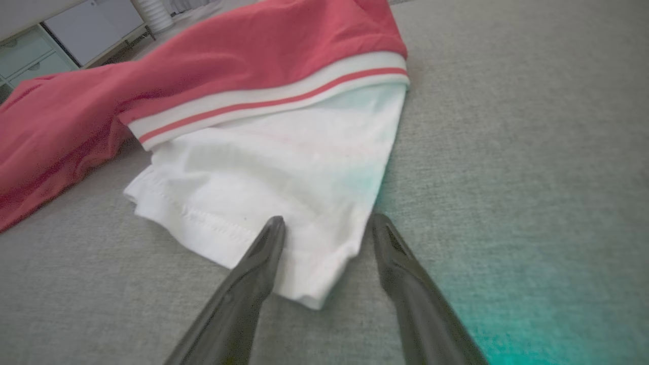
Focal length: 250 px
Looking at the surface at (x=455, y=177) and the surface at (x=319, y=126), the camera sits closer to the surface at (x=455, y=177).
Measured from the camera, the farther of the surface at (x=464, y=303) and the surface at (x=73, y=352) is the surface at (x=73, y=352).
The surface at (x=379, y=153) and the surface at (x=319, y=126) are 37 millimetres apart.
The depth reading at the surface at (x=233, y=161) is 124 millimetres.
